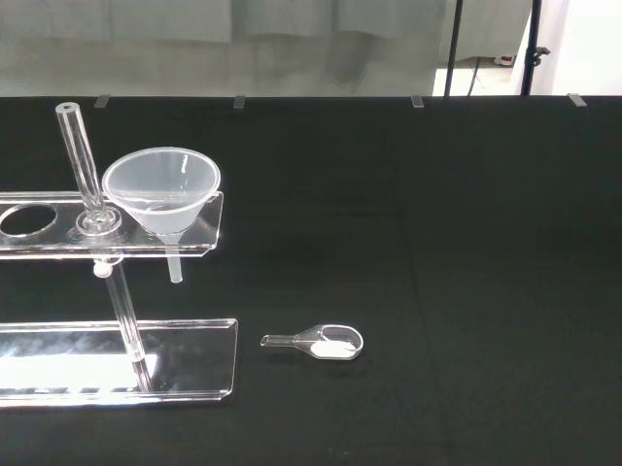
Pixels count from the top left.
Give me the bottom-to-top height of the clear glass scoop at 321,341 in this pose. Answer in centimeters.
1.7 cm

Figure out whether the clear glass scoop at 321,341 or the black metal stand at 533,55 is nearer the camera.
the clear glass scoop

